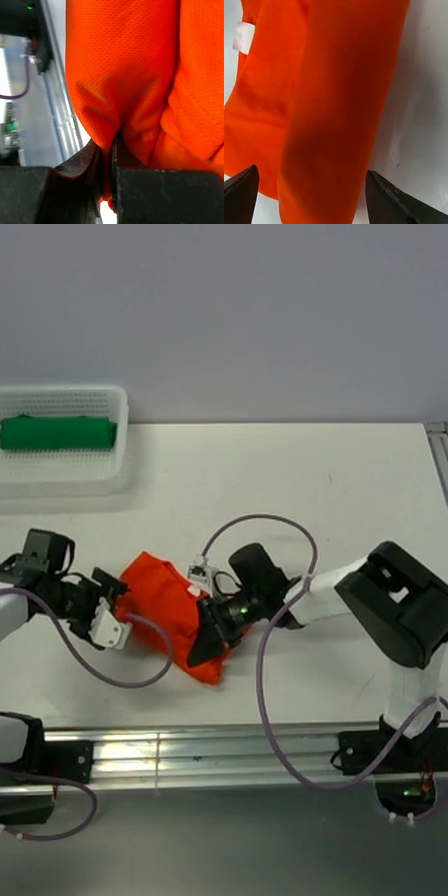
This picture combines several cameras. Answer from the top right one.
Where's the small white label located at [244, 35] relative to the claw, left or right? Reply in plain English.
That's left.
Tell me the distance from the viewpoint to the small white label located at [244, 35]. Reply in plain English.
I'd estimate 232 millimetres.
